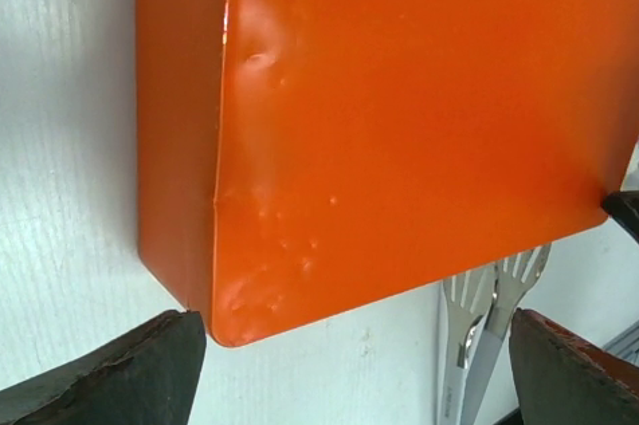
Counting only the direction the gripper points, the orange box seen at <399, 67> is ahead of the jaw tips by eleven centimetres.
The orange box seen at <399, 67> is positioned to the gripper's right.
